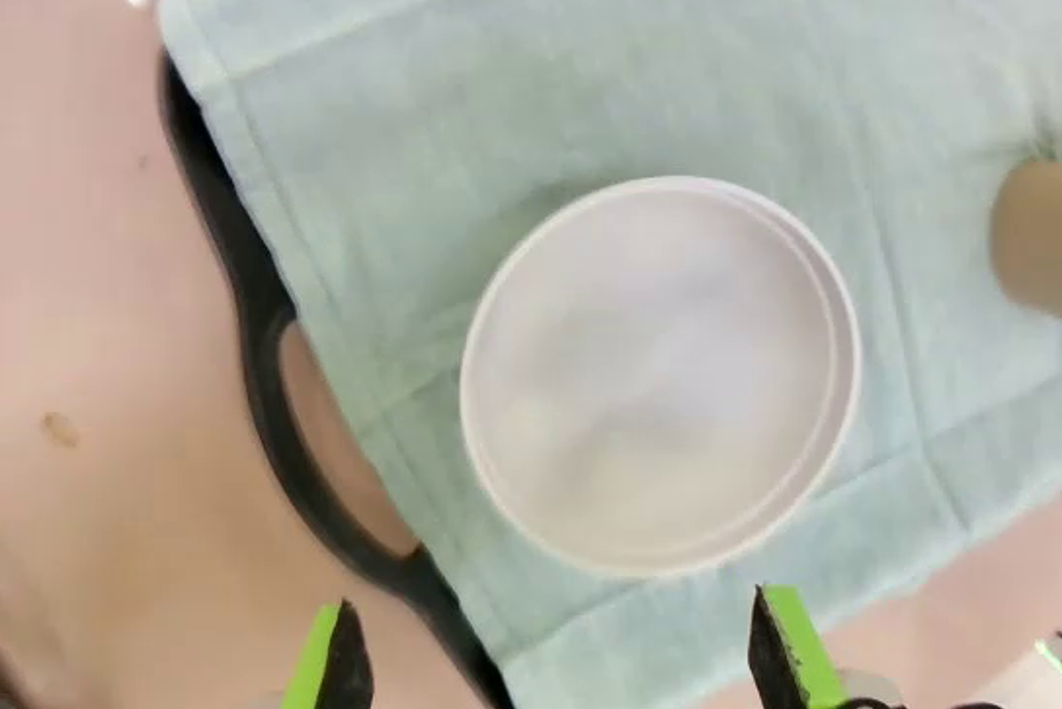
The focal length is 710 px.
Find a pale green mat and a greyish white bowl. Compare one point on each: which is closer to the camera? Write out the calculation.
Pale green mat: at (586, 104), depth ≈ 20.3 cm
Greyish white bowl: at (662, 368), depth ≈ 22.5 cm
Depths: 20.3 < 22.5
Closer to the camera: pale green mat
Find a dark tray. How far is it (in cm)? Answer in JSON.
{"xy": [285, 422], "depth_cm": 18.7}
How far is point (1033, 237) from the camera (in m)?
0.235
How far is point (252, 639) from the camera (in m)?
0.237
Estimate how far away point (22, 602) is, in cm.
20.4
